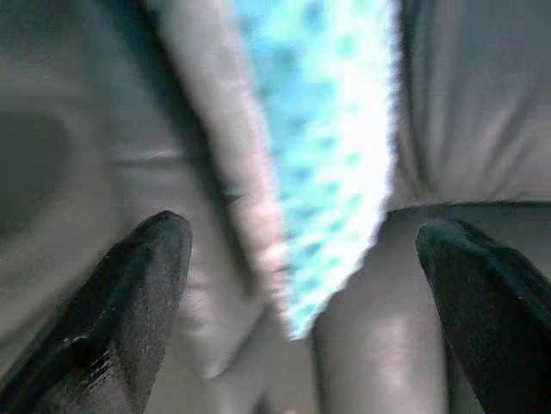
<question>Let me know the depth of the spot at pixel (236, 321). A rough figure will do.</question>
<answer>Roughly 9 inches.</answer>
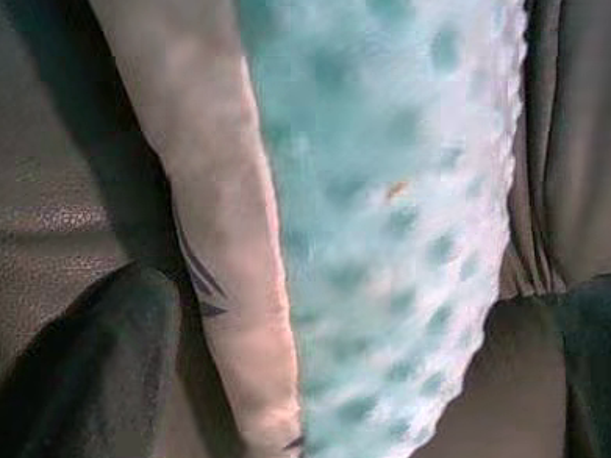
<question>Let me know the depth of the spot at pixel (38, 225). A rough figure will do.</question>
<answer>Roughly 6 inches.</answer>
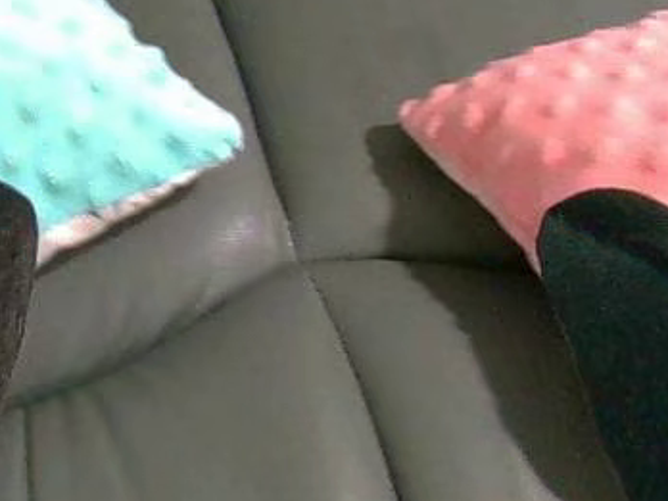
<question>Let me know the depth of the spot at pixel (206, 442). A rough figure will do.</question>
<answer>Roughly 12 inches.</answer>
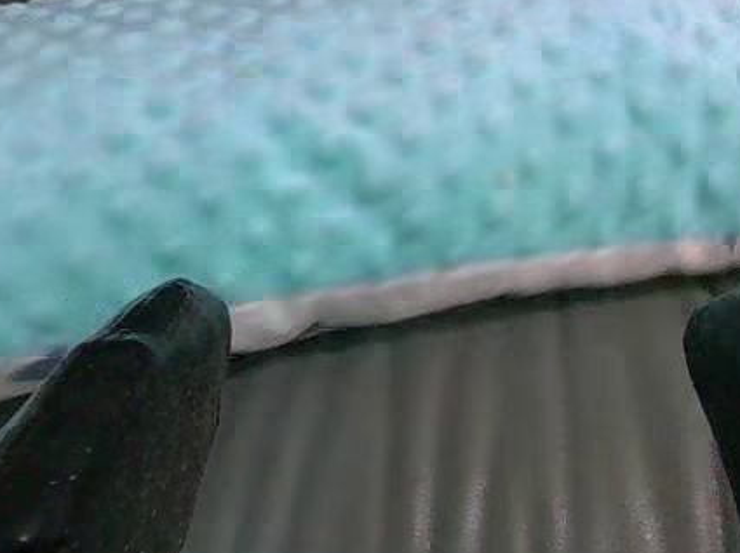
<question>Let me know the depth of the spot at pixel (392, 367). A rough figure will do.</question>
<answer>Roughly 10 inches.</answer>
